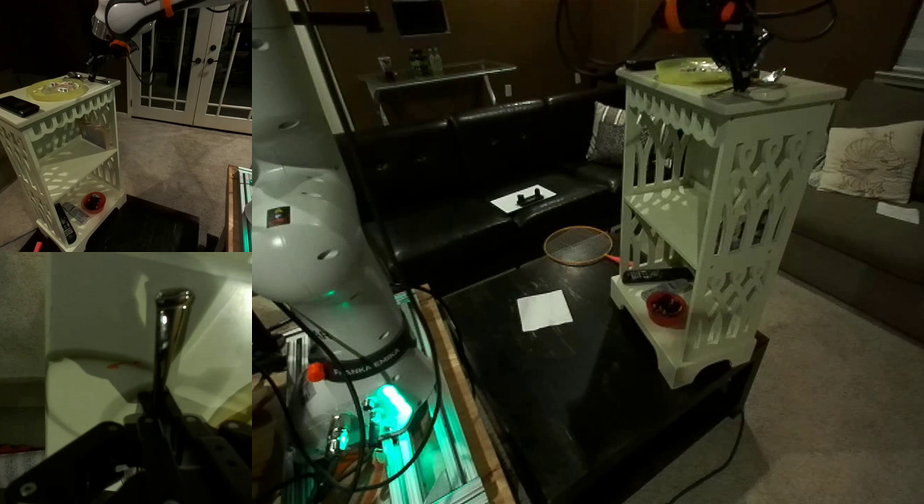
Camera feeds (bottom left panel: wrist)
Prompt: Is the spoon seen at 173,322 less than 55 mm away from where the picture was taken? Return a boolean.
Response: false

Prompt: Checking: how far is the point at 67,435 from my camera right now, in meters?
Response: 0.209 m

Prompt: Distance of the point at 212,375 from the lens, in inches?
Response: 6.4 in

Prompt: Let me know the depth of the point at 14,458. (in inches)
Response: 61.1 in

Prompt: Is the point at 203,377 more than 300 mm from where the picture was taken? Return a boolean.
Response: false

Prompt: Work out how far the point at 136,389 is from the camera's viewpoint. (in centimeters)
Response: 16.7 cm

